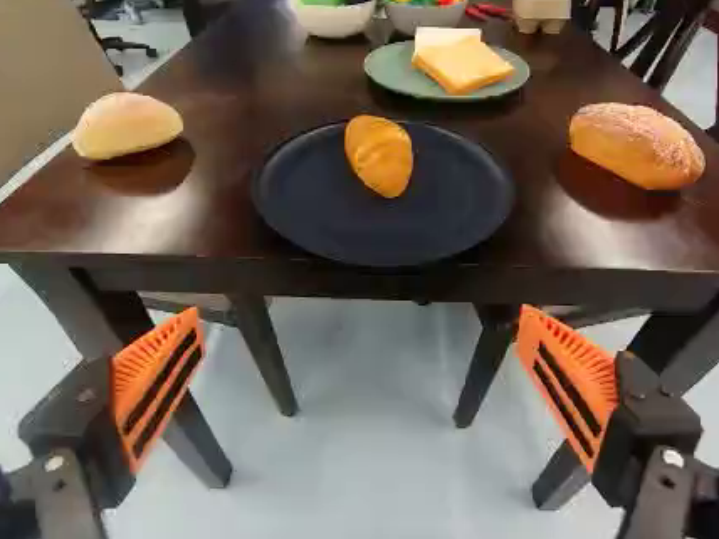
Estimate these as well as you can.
the golden croissant seen at (380, 156) distance from the round black plate seen at (303, 204):
0.087 metres
the round black plate seen at (303, 204) distance to camera:
0.382 metres
the brown wooden table seen at (227, 89) to the golden croissant seen at (380, 156) depth separation:
0.211 metres
